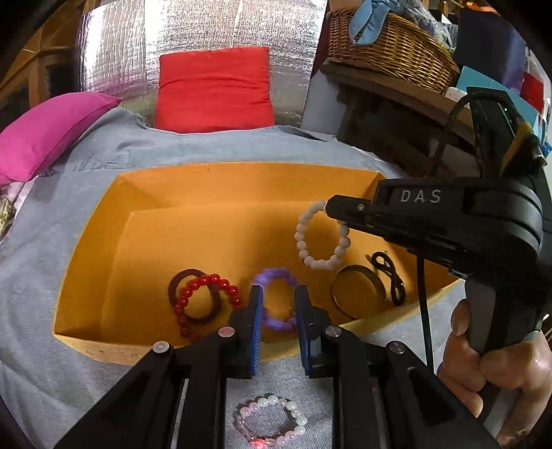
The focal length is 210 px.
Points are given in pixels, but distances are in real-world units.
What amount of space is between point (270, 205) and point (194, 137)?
0.320 metres

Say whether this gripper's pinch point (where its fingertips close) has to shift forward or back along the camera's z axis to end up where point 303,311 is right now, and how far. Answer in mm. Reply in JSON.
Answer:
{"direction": "back", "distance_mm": 37}

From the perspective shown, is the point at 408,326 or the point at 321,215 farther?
the point at 321,215

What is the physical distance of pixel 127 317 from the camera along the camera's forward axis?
0.146m

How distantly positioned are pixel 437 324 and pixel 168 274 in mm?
303

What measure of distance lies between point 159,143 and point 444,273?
1.823ft

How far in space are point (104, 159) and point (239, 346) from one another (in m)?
0.454

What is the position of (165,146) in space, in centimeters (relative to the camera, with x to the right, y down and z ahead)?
(-23.6, -19.3, 38.2)

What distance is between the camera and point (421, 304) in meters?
0.130

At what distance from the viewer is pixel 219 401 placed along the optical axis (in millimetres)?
44

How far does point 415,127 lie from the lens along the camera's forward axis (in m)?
0.646

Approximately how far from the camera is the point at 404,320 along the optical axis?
180mm

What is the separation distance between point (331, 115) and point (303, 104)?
17.5 cm

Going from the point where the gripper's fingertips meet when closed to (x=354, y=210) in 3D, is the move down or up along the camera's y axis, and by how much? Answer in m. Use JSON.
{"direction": "up", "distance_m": 0.053}

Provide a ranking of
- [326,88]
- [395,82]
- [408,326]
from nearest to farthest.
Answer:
[408,326] < [395,82] < [326,88]

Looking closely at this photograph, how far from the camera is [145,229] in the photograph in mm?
221

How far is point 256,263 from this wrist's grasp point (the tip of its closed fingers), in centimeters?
8.2

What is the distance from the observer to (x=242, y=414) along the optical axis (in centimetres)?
11.0

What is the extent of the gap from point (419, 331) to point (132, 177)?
371 millimetres

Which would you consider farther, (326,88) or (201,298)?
(326,88)

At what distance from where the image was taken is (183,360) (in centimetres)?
6.2

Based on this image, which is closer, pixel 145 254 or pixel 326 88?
pixel 145 254

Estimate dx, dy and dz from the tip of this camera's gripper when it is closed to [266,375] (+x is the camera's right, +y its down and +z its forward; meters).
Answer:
(-0.007, 0.072, 0.006)

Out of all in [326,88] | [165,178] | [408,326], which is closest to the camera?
[408,326]

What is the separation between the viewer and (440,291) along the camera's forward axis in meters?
0.138

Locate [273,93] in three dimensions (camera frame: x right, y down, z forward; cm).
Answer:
(-0.8, -59.8, 73.6)

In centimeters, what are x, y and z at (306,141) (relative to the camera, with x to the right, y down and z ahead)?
(8.2, -25.2, 51.3)
